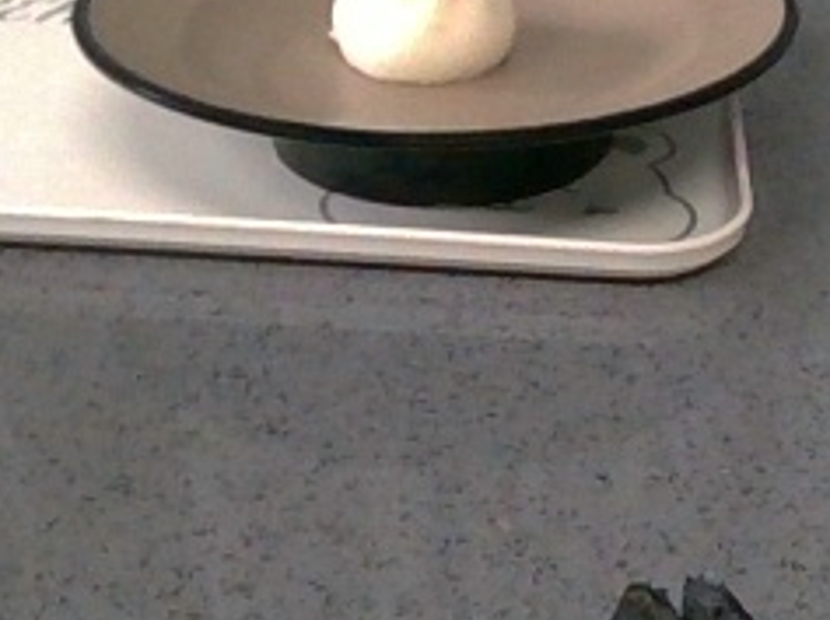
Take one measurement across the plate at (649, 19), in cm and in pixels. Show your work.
Actual size ≈ 20.2 cm
Edge pixels: (82, 49), (786, 49)
Size in the image = 786 − 82 = 704 px
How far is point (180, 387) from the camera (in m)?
0.344
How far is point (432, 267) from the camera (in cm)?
39.4
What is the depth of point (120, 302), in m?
0.378
